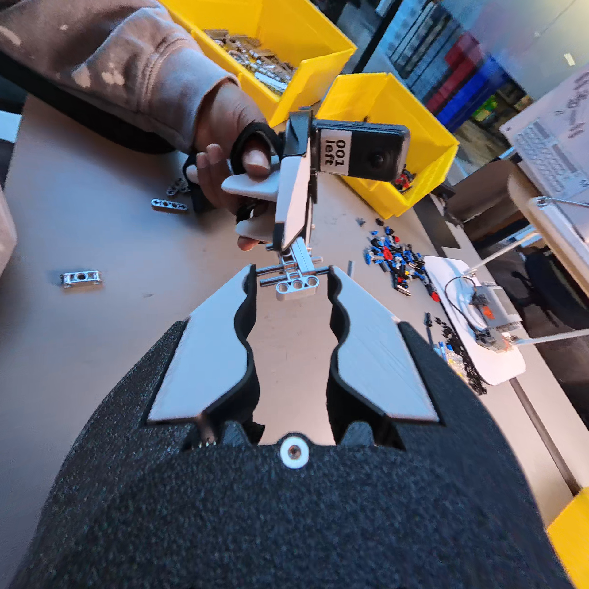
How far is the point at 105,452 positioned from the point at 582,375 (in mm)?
3661

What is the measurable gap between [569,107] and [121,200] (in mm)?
493

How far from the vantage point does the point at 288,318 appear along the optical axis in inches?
9.91

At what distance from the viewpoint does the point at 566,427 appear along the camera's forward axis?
41.2cm

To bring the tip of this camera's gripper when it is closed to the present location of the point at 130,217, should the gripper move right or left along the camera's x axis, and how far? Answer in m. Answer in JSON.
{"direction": "left", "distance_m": 0.147}

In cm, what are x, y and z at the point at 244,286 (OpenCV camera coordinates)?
(-2.3, -0.3, 11.5)

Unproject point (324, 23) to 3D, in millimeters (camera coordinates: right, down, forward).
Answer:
(56, -511, 466)

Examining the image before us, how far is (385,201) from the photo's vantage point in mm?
404

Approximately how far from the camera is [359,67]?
2669 millimetres

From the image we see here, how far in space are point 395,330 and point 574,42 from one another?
16.643ft

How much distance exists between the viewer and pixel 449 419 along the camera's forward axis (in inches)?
2.44

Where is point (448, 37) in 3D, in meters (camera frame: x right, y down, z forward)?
(2.362, -3.932, 3.786)

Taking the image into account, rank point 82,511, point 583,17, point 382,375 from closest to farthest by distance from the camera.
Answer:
point 82,511 < point 382,375 < point 583,17

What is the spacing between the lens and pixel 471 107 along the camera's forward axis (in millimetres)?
3835

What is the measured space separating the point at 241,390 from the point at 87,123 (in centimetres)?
31.5

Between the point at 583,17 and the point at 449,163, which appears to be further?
the point at 583,17

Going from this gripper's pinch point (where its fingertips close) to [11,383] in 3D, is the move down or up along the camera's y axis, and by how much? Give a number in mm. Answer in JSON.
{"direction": "down", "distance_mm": 66}

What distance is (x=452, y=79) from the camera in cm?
382.1

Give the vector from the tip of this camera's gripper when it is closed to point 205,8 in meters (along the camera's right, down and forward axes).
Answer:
(-0.139, -0.431, 0.232)

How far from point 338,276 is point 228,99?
19.2 centimetres

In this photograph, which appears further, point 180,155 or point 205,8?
point 205,8

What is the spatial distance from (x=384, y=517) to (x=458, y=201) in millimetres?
2670

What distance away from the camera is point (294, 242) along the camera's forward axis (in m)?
0.149

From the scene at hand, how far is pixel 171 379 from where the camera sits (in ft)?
0.234

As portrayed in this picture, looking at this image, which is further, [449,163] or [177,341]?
[449,163]

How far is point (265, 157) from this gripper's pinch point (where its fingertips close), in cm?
8.7

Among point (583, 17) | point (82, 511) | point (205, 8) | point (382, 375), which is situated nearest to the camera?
point (82, 511)
